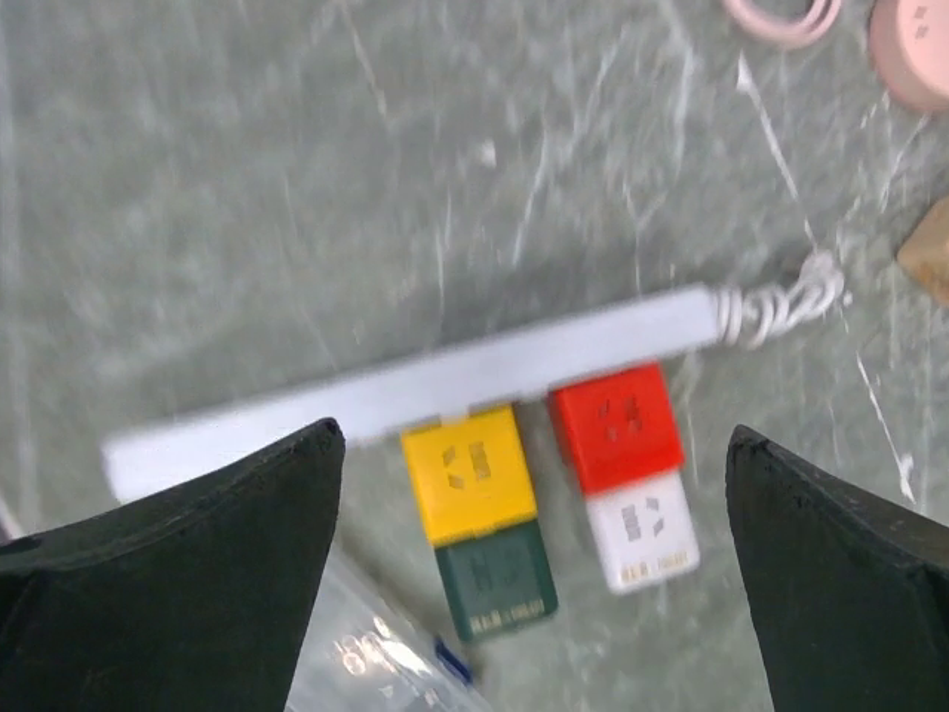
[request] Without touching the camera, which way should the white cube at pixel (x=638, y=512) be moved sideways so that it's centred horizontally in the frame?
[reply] Left
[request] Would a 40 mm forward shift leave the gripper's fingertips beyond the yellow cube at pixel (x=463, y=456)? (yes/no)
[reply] No
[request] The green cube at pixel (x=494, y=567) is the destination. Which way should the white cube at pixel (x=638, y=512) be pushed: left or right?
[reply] Left
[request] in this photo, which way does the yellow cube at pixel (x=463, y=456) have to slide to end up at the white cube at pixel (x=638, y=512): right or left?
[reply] Right
